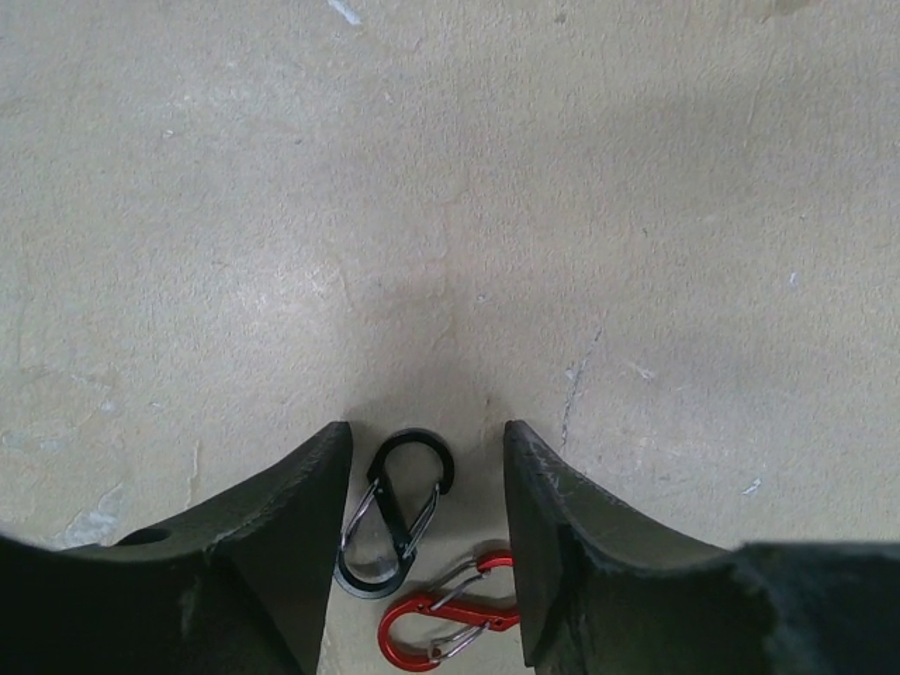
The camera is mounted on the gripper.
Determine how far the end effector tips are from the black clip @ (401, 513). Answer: Around 2.6 cm
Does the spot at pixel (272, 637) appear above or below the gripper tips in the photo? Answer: Below
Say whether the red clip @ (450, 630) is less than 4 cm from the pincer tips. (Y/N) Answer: N
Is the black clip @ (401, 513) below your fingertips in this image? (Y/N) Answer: Y
